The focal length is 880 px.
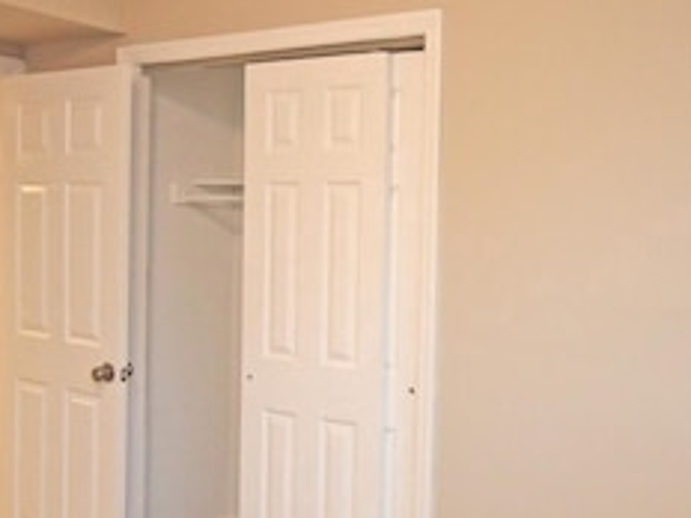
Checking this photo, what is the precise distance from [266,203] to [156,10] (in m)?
0.93

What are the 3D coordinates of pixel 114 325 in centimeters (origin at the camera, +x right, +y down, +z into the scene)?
(-86, 26, 345)

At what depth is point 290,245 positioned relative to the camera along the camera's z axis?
3.14 metres

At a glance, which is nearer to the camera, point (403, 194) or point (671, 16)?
point (671, 16)

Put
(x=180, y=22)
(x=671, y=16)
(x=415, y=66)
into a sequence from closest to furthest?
1. (x=671, y=16)
2. (x=415, y=66)
3. (x=180, y=22)

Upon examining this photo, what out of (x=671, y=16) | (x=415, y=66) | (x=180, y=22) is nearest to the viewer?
(x=671, y=16)

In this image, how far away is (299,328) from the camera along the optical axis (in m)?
3.14

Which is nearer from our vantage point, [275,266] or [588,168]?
[588,168]

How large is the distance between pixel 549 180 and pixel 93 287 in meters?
1.87

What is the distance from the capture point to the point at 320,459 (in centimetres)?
311

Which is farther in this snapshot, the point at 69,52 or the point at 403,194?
the point at 69,52

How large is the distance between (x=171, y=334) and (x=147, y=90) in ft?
3.39

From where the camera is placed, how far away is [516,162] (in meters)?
2.61

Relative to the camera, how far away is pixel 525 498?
2611 mm

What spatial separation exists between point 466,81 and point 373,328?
87 centimetres

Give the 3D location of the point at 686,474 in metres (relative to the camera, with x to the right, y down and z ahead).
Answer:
(0.94, 0.59, 2.32)

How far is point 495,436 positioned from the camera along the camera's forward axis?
2.67 metres

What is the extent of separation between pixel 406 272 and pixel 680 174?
967 millimetres

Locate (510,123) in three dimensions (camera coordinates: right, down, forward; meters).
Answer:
(0.50, -0.40, 2.61)

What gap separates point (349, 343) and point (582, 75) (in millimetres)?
1180

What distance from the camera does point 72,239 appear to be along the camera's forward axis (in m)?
3.59

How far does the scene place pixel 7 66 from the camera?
389cm

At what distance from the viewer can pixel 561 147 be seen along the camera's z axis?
2523mm
